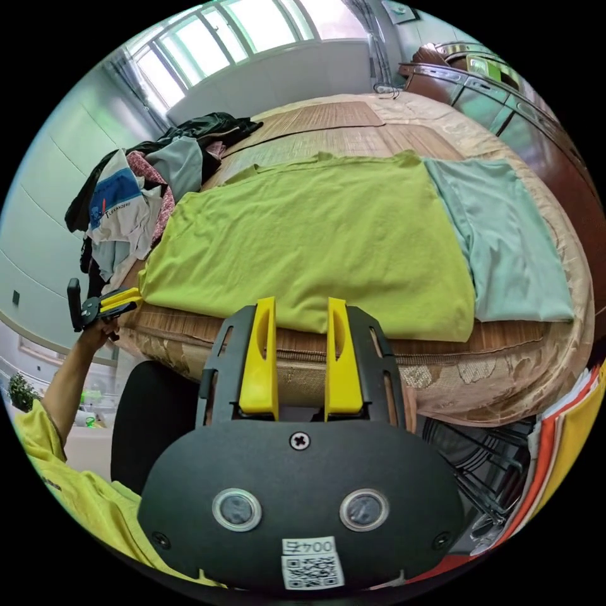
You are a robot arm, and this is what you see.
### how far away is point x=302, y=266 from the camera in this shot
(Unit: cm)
around 27.0 cm

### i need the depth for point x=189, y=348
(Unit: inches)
around 11.2 in

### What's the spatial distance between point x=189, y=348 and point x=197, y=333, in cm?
around 3.6 cm

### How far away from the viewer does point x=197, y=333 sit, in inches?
around 11.1 in

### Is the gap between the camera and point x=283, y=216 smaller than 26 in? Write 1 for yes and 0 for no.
1

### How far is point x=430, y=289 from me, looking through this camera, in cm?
around 19.6 cm

